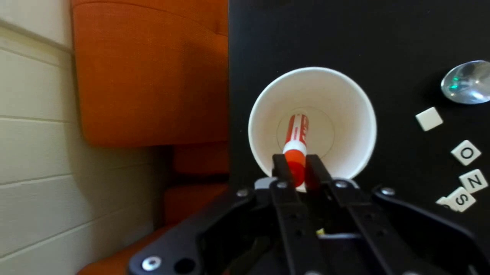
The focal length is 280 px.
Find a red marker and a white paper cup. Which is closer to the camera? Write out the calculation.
Red marker: at (295, 156), depth ~ 17.5 cm
White paper cup: at (314, 90), depth ~ 22.6 cm
Depths: 17.5 < 22.6
Answer: red marker
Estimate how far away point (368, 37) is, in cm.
30.0
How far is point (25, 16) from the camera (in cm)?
35.6
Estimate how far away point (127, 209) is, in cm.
57.5
